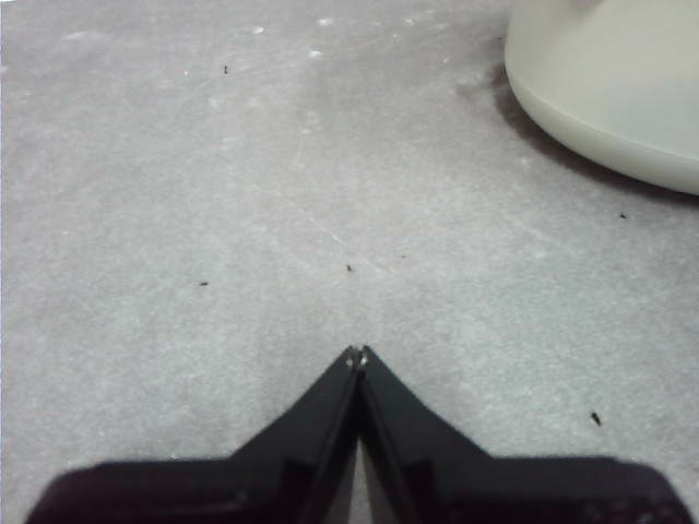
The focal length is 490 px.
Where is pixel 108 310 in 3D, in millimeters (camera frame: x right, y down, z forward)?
(-119, 23, 239)

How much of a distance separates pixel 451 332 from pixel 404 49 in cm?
29.6

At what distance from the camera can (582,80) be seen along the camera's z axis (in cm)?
25.0

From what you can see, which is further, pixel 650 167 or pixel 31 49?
pixel 31 49

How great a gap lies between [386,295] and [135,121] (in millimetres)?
248

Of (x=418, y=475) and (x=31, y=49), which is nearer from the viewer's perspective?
(x=418, y=475)

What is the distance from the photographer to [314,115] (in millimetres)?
356

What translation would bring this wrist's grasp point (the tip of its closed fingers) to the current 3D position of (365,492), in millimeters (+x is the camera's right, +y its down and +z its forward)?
(2, 49, 48)

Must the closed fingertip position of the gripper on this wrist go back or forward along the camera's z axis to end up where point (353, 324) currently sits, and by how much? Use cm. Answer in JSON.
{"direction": "forward", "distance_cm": 10.0}

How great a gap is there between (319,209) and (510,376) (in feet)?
0.46

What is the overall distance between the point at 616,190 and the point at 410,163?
0.12m

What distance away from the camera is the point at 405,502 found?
0.230 ft

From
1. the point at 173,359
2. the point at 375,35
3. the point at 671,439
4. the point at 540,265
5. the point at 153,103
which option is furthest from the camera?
the point at 375,35

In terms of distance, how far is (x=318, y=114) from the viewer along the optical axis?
1.168 feet

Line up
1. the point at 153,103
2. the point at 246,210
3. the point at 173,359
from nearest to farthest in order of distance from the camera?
the point at 173,359 < the point at 246,210 < the point at 153,103

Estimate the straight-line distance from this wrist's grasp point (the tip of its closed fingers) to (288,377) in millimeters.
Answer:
91

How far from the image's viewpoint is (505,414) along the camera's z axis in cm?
19.0

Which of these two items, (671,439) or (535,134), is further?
(535,134)

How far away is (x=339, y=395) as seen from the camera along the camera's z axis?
100 mm

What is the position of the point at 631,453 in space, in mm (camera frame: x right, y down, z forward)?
(97, 68, 176)

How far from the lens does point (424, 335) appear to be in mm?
217

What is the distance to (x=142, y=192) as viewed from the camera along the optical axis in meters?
0.30

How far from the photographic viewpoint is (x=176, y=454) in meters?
0.19

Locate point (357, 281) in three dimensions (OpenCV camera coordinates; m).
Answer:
(0.000, 0.009, 0.242)

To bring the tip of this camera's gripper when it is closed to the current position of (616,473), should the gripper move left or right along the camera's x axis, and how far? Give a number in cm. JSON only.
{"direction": "right", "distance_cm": 2.7}

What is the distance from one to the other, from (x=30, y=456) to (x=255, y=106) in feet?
0.87

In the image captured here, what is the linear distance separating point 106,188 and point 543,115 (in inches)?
10.43
